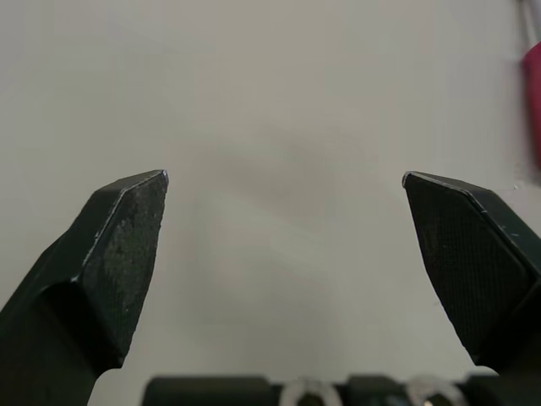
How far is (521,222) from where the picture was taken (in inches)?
2.49

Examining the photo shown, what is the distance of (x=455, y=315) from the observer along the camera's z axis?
0.07 meters

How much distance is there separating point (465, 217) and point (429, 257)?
1.8cm

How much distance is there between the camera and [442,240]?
77mm

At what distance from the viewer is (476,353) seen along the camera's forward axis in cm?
6.6

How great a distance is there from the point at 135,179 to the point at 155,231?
0.01 m

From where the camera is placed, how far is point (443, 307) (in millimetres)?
77

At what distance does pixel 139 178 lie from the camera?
3.28 inches

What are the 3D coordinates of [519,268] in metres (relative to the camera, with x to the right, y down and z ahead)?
(0.042, 0.011, 0.056)

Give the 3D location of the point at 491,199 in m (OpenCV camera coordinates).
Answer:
(0.046, -0.001, 0.069)

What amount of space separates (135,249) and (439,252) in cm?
7.0

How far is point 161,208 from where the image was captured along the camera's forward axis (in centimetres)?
9.4

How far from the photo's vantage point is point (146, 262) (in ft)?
0.26

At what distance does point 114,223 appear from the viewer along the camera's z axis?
6.4 centimetres

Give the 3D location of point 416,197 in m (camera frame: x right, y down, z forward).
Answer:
(0.040, -0.001, 0.092)
